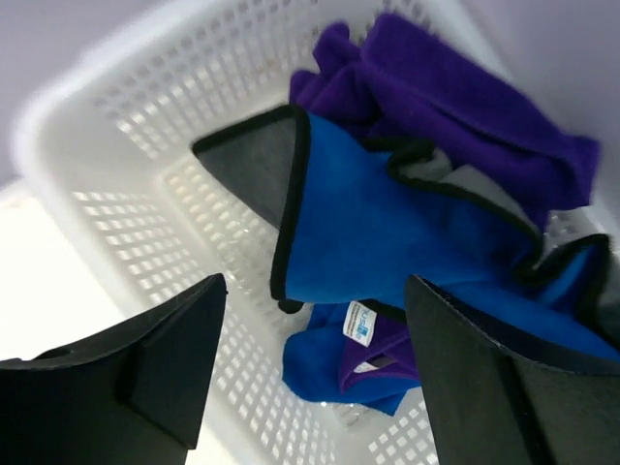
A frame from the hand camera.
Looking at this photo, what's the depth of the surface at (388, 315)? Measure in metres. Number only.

0.237

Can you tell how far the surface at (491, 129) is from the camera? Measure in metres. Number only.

0.222

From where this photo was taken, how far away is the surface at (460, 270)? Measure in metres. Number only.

0.223

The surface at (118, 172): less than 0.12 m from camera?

nope

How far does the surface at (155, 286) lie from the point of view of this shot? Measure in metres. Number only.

0.225

